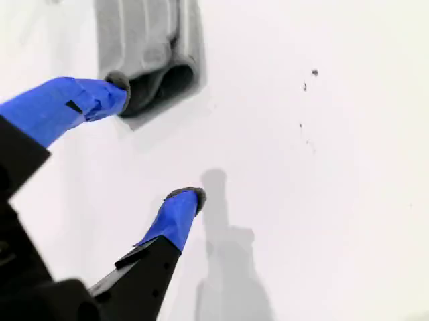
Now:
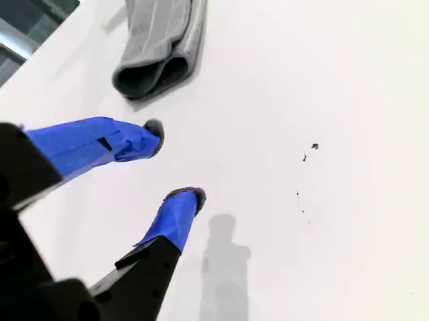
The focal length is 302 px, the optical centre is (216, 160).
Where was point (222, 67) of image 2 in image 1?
[228, 28]
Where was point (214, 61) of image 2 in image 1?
[218, 22]
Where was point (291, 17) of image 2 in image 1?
out of view
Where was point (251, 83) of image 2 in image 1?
[260, 43]
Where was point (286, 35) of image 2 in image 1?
out of view
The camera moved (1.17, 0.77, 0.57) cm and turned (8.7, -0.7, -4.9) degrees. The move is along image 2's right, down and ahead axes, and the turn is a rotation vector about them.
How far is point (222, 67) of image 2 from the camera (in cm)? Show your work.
Match in image 1: (228, 28)
Lens distortion: small
Corrected for the turn = (228, 28) rotated by (-8.7, 0.7, 4.9) degrees = (240, 81)
Parallax in x = 240 − 222 = 18 px
Pixels from centre = 240 − 216 = 24 px
Depth = (focal length × move right − pixels from centre × move ahead) / parallax = (302 × 1.17 − 24 × 0.57) / 18 = (353.34 − 13.68) / 18 = 339.66 / 18 = 18.9 cm
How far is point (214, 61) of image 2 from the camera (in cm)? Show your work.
Match in image 1: (218, 22)
Lens distortion: small
Corrected for the turn = (218, 22) rotated by (-8.7, 0.7, 4.9) degrees = (231, 75)
Parallax in x = 231 − 214 = 17 px
Pixels from centre = 231 − 216 = 15 px
Depth = (focal length × move right − pixels from centre × move ahead) / parallax = (302 × 1.17 − 15 × 0.57) / 17 = (353.34 − 8.55) / 17 = 344.79 / 17 = 20.3 cm
